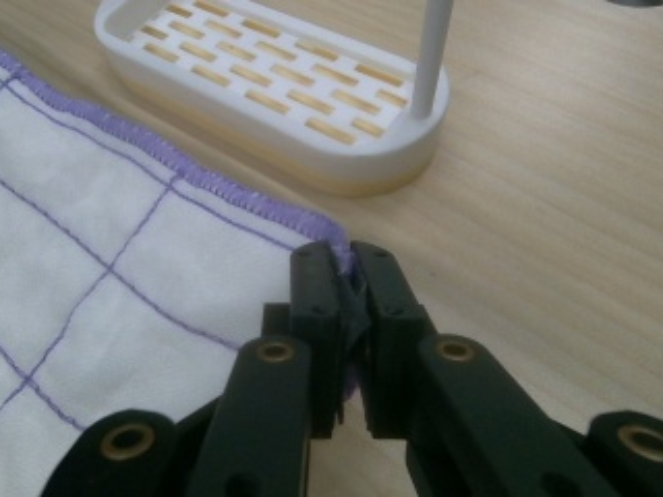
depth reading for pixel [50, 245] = 0.155 meters
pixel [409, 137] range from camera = 0.157 meters
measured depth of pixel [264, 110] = 0.168 meters
